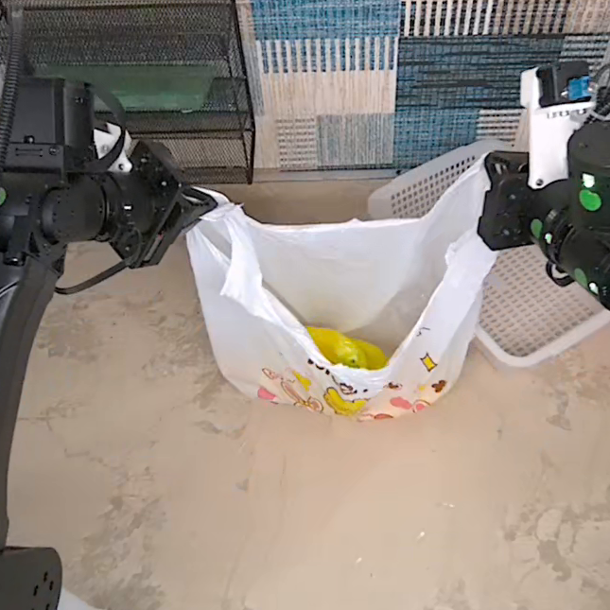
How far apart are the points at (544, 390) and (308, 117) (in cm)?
56.6
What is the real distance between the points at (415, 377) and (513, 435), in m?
0.200
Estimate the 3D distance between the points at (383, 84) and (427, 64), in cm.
7.5
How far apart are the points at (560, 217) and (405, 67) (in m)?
0.653
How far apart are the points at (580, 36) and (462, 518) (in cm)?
71.4
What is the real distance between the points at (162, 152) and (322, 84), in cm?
55.0
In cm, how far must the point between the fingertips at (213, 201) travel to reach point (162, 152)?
9.8
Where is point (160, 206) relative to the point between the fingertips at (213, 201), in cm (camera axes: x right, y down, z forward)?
-2.7, 1.0, -9.8
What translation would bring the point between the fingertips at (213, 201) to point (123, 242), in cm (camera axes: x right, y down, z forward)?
-6.8, 4.1, -7.1
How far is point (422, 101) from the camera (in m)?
1.173
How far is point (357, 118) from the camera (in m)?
1.197
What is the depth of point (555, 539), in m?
0.854
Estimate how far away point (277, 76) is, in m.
1.124
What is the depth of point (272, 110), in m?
1.176
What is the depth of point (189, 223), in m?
0.665
